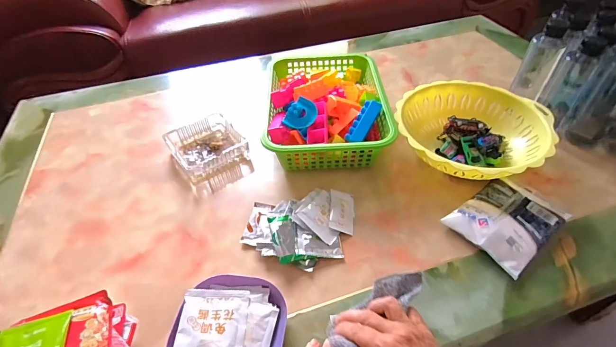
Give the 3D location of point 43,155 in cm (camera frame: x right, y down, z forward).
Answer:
(-51.7, -3.5, 65.7)

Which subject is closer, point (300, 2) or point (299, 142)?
point (299, 142)

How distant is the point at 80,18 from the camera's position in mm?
1154

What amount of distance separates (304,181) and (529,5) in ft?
4.72

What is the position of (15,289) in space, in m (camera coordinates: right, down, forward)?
(-0.404, 0.161, 0.464)

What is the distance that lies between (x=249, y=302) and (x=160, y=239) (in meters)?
0.19

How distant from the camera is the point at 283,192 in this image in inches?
22.00

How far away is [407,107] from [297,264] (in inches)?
13.91

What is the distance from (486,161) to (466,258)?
0.596 feet

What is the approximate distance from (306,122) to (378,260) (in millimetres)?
247

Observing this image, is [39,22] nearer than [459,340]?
No

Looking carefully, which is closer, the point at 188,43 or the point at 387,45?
the point at 387,45

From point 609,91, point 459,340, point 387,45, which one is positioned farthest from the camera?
point 387,45

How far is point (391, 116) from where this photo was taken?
0.57 metres

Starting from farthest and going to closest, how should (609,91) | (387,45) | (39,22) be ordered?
(39,22) → (387,45) → (609,91)

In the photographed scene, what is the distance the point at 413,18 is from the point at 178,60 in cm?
92.2

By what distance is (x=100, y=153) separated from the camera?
65.3cm

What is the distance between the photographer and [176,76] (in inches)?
32.98

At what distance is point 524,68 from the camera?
0.62 meters

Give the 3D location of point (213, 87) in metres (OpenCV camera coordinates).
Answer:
(-0.231, -0.209, 0.820)

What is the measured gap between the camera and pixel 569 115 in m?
0.60

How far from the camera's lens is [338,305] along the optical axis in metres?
0.43

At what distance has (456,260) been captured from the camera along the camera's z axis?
46.1cm
